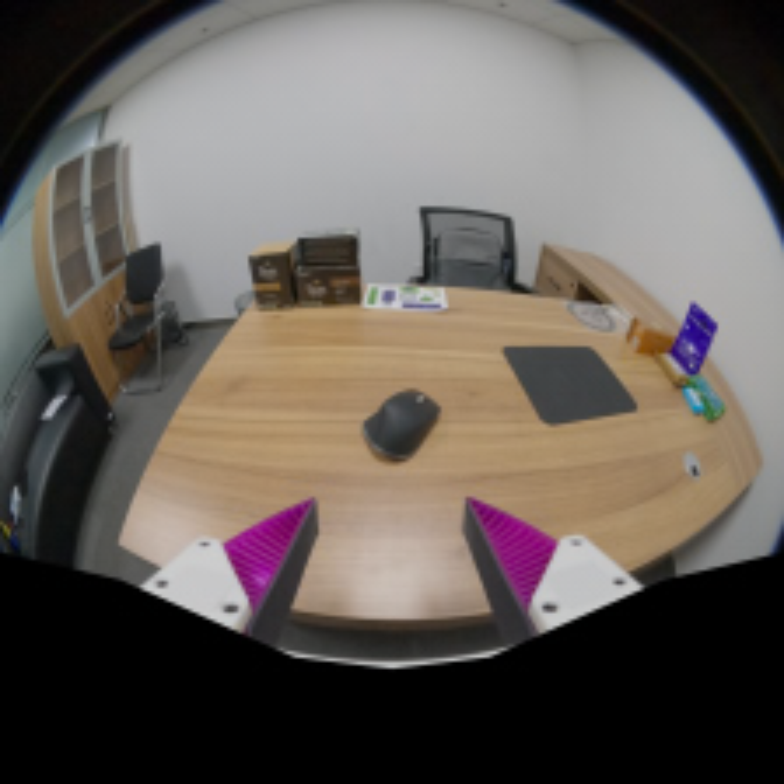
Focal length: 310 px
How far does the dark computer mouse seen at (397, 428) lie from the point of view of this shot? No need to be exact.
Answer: The dark computer mouse seen at (397, 428) sits about 37 centimeters away.
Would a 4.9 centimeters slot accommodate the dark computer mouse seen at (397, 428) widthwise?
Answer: Nope.
